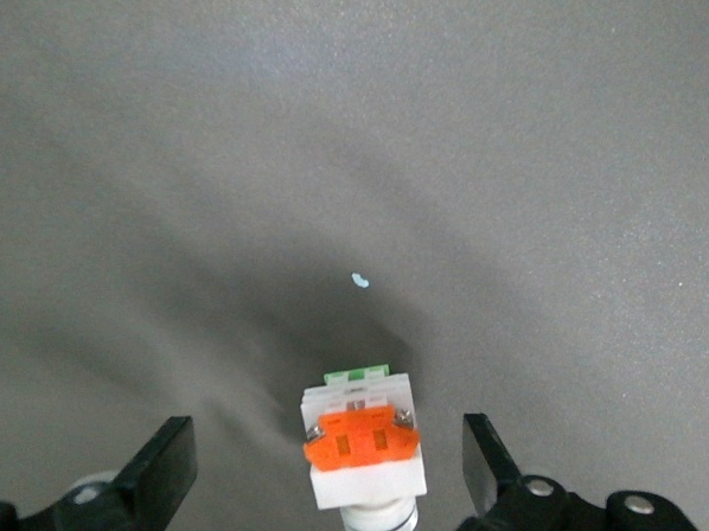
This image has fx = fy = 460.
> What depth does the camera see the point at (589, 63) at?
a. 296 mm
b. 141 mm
b. 141 mm
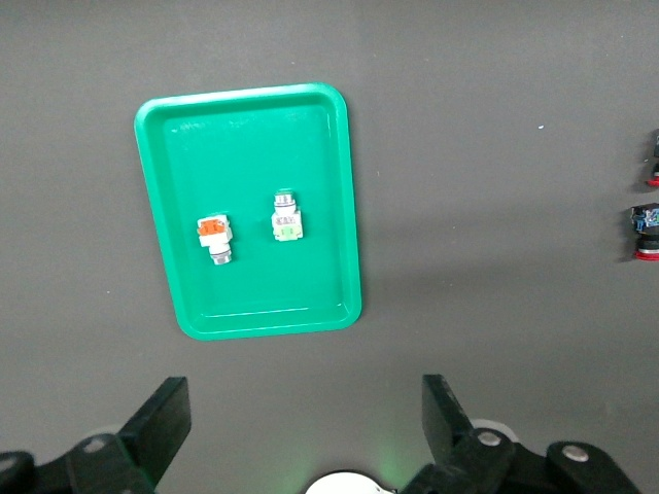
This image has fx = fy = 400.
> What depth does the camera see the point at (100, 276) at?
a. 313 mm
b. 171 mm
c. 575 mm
c. 575 mm
